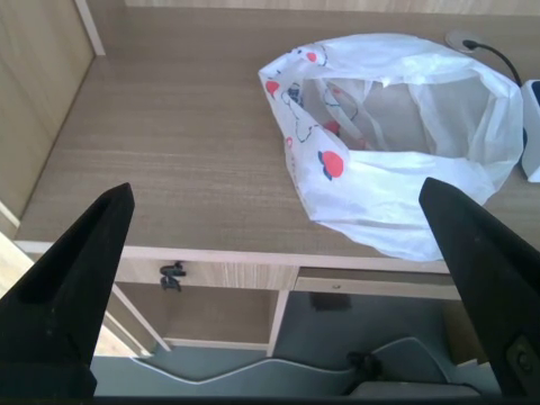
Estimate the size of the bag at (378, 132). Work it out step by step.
True size ≈ 29.5 cm
Edges: (258, 72), (497, 191)
Apparent size = sqrt((497 - 258)^2 + (191 - 72)^2) = 267 px
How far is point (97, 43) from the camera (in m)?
0.56
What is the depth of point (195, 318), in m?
0.94
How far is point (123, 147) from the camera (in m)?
0.47
